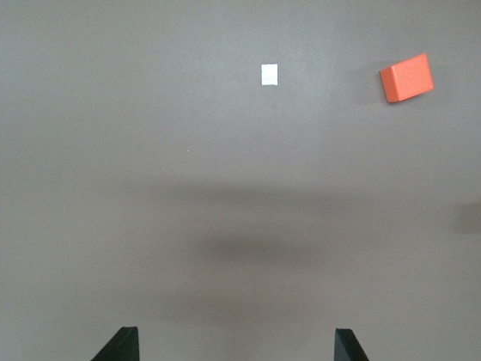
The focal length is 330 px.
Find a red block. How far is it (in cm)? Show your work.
Position in the image: (407, 79)
Edges: (401, 62), (413, 96)
Apparent size = √((413 − 401)² + (96 − 62)²) = 36 px
Actual size ≈ 4.9 cm
Depth = focal length × actual size / apparent size = 330 × 4.9 / 36 = 44.9 cm
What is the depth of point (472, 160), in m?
0.523
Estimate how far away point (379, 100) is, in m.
0.502
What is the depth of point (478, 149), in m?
0.519
